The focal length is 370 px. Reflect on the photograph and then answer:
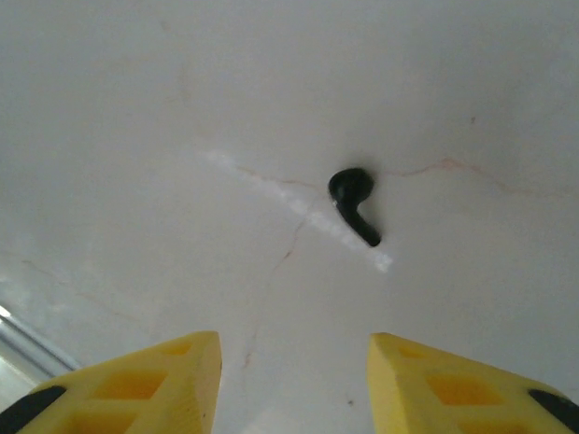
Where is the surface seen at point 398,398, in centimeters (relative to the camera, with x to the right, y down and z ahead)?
(2.0, 3.4, 6.8)

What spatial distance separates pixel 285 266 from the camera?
0.551ft

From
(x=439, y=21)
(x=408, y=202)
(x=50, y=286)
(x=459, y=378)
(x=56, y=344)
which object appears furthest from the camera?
(x=56, y=344)

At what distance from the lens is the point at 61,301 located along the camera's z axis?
24.9 centimetres

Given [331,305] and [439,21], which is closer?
[439,21]

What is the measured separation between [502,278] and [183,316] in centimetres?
16.1

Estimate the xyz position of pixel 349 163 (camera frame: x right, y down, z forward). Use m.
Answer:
(0.023, -0.020, 0.138)

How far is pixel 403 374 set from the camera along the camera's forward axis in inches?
2.69

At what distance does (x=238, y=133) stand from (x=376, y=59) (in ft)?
0.197

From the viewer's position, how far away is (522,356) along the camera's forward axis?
0.470 feet

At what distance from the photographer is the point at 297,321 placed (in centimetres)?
17.8

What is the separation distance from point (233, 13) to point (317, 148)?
57mm

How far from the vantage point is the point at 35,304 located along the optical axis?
0.263m

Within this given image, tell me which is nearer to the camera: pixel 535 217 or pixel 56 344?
pixel 535 217

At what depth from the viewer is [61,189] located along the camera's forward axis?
203mm

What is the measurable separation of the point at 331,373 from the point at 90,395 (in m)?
0.143

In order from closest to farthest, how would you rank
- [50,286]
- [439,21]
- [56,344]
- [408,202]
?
[439,21], [408,202], [50,286], [56,344]

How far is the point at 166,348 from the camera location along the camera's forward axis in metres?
0.079

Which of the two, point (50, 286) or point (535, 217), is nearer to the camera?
point (535, 217)

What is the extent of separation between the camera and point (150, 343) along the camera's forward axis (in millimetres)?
229

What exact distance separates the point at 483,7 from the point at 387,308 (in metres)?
0.113

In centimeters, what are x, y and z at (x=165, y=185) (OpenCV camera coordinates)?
(-5.9, -1.5, 17.4)

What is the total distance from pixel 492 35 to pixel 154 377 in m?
0.126
